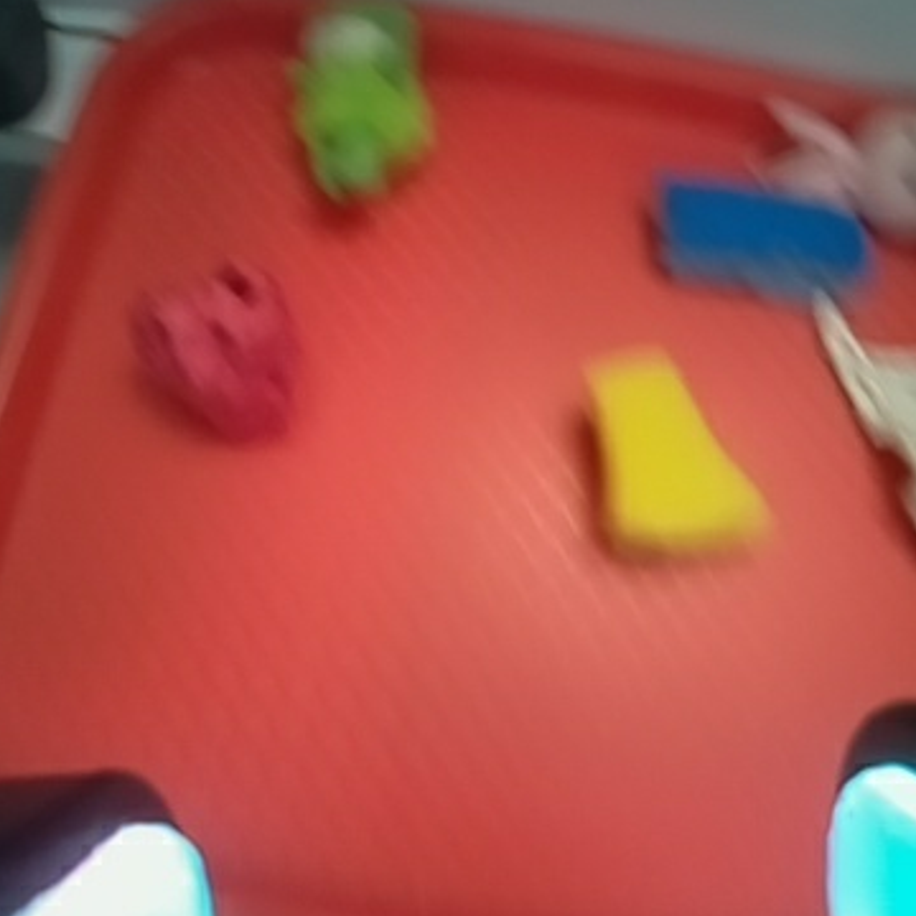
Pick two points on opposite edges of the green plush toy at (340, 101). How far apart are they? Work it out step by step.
Real size ≈ 4.2 cm
Endpoints: (294, 109), (422, 88)
Size in the image = √((422 - 294)² + (109 - 88)²) = 130 px
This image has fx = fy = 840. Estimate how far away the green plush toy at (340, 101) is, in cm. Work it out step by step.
Distance = focal length · real size / size in the image = 840 · 4.2 / 130 = 27.1 cm
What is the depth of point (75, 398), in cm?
25.7
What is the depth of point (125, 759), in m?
0.233
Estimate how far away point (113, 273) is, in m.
0.268
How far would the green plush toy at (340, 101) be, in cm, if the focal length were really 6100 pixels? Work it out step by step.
Distance = focal length · real size / size in the image = 6100 · 4.2 / 130 = 197.1 cm
